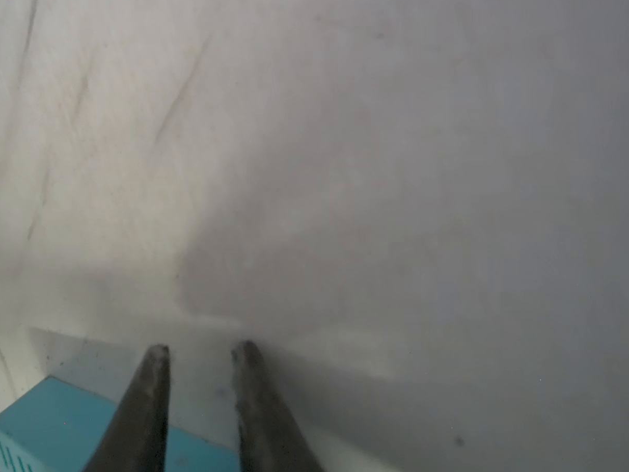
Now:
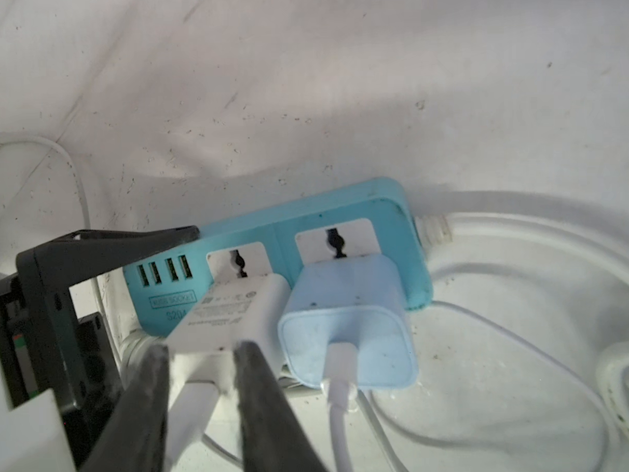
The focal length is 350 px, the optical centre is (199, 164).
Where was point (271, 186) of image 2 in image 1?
hidden
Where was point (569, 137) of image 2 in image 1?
out of view
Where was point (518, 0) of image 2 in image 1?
[364, 302]
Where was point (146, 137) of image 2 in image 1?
[33, 355]
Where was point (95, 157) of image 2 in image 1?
[5, 360]
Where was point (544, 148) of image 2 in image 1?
out of view
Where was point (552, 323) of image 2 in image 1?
out of view
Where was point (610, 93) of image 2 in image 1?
out of view
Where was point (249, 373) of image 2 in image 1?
on the gripper
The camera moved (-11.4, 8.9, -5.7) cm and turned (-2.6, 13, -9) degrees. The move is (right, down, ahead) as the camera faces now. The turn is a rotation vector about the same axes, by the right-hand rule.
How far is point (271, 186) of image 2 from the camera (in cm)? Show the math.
In image 1: hidden, so can't triangulate
Estimated depth ≈ 19.6 cm
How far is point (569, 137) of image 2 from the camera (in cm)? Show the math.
In image 1: out of view, so can't triangulate
Estimated depth ≈ 13.8 cm
